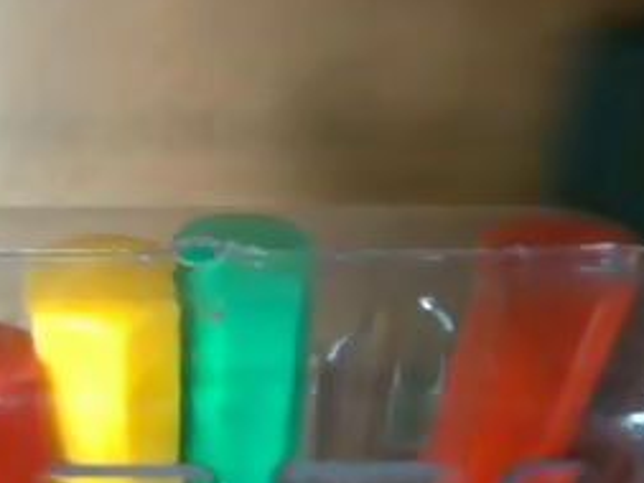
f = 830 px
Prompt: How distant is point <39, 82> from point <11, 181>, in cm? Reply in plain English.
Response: Going straight from point <11, 181> to point <39, 82> covers 2.4 cm.

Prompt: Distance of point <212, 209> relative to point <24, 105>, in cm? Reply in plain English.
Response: Measured point to point, point <24, 105> and point <212, 209> are 5.0 cm apart.

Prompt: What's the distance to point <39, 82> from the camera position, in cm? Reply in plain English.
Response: The photo places point <39, 82> at a depth of 18.8 cm.

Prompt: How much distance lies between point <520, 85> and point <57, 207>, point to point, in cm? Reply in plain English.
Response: Point <57, 207> lies at a distance from point <520, 85> of about 11.4 cm.

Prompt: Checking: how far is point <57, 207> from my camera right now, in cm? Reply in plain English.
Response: The camera's distance to point <57, 207> comes out to 19.5 cm.

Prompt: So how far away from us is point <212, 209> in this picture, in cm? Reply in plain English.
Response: Looking through the camera, point <212, 209> is about 20.1 cm away.

